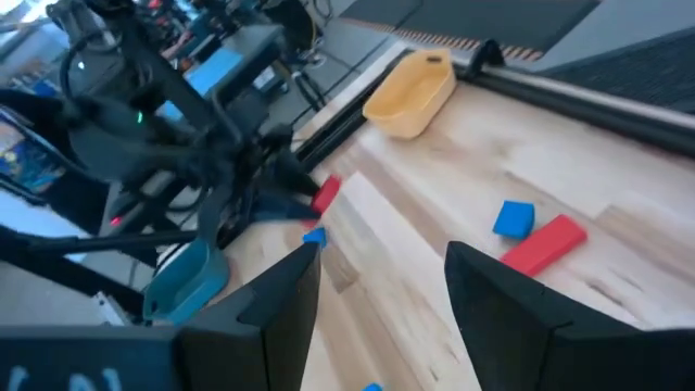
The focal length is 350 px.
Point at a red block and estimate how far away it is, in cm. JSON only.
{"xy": [551, 242], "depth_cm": 33.1}
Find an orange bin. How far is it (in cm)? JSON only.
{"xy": [408, 98], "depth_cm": 63.5}
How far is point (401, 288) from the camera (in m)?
0.41
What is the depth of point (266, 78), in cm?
361.0
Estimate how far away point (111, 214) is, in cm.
98.0
